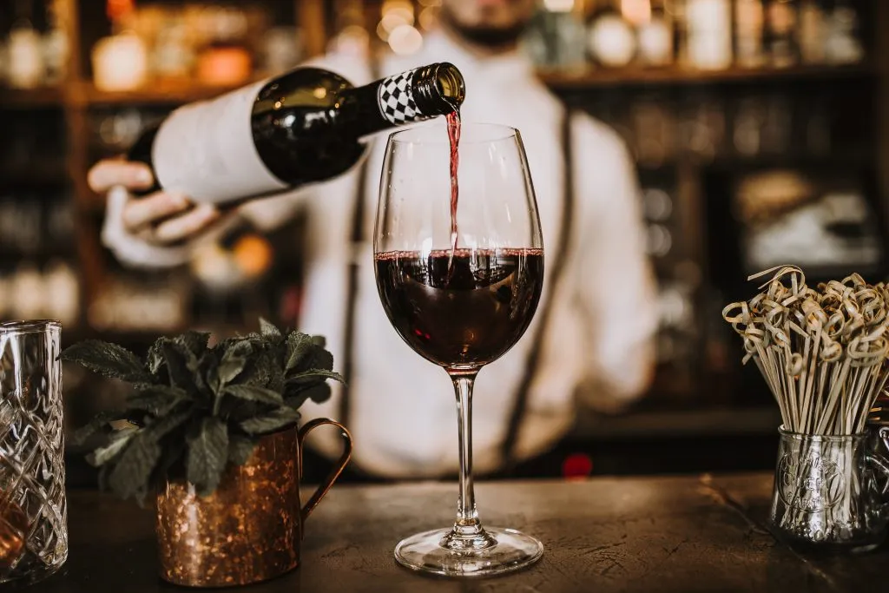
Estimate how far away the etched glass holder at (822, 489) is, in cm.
69.2
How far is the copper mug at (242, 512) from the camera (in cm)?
65.2
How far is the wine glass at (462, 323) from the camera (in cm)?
72.4
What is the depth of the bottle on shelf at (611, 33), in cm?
285.4
